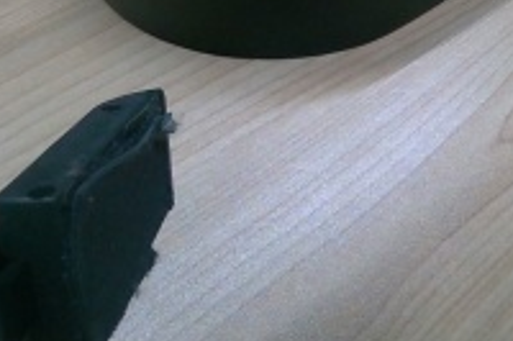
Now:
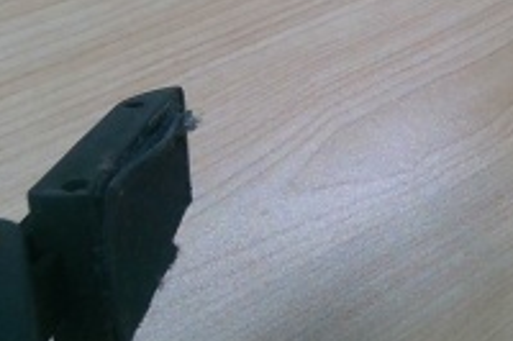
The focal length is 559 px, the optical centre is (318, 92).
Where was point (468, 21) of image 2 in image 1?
[346, 159]
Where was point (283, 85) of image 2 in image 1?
hidden
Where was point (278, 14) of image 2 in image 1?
hidden
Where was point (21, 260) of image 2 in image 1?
on the gripper
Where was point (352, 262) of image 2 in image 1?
out of view
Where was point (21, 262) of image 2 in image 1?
on the gripper
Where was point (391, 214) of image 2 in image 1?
out of view
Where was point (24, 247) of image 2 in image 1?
on the gripper
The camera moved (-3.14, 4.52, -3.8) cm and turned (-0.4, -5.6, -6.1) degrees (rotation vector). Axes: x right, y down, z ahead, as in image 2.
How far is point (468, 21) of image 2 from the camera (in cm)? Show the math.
In image 1: (346, 159)
Lens distortion: small
Without the rotation = (346, 159) rotated by (0.4, 5.6, 6.1) degrees = (394, 161)
Disparity in y = 161 - 21 = 140 px
Pixels from centre = 161 - 92 = 69 px
Depth = (focal length * move down - pixels from centre * move ahead) / disparity = (559 * 4.52 - 69 * (-3.8)) / 140 = (2526.68 - (-262.2)) / 140 = 2788.88 / 140 = 19.9 cm
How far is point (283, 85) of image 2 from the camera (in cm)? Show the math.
In image 1: hidden, so can't triangulate
Depth ≈ 17.5 cm
